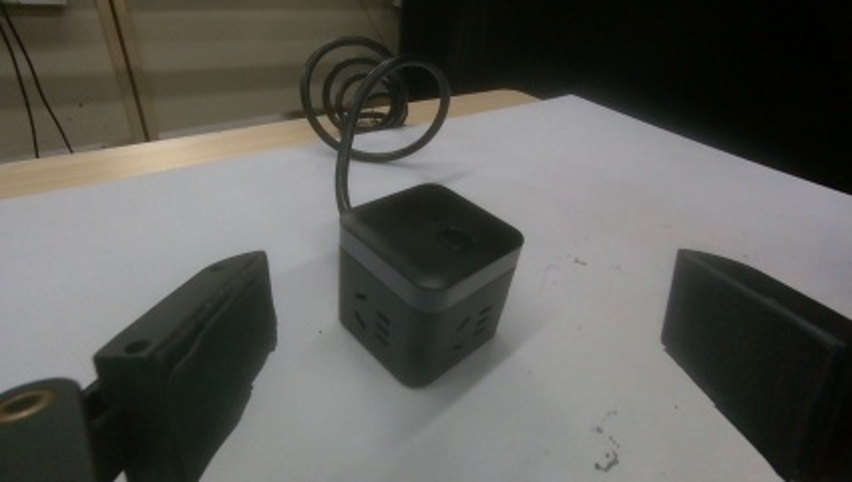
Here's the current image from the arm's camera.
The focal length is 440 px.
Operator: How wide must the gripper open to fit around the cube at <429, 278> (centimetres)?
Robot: 7.3 centimetres
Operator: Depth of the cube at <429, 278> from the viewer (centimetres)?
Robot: 15.2 centimetres
